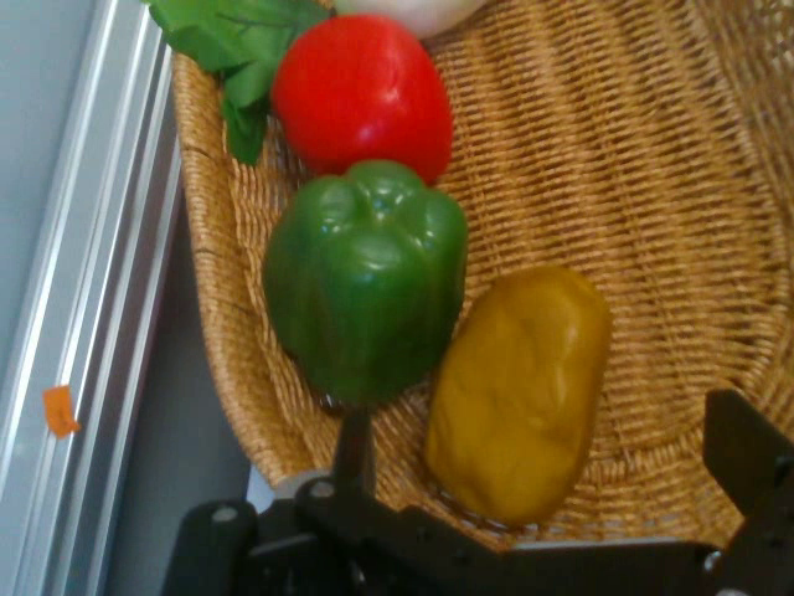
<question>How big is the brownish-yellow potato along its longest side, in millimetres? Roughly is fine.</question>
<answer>89 mm</answer>
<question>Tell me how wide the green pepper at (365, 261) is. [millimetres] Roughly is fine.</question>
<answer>73 mm</answer>
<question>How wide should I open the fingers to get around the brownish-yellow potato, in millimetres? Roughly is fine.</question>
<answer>55 mm</answer>
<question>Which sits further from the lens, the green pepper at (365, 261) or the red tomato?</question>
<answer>The red tomato</answer>
